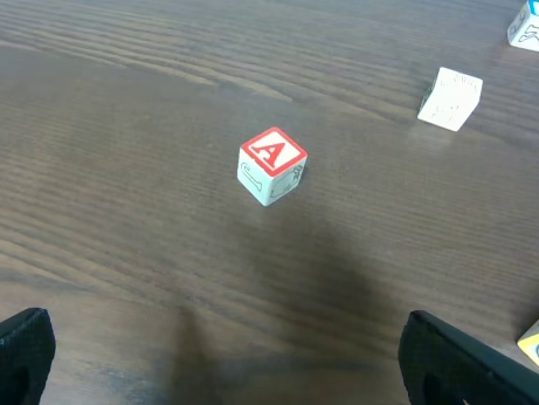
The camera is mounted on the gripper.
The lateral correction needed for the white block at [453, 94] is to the right.
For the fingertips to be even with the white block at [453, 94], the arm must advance 19.6 centimetres.
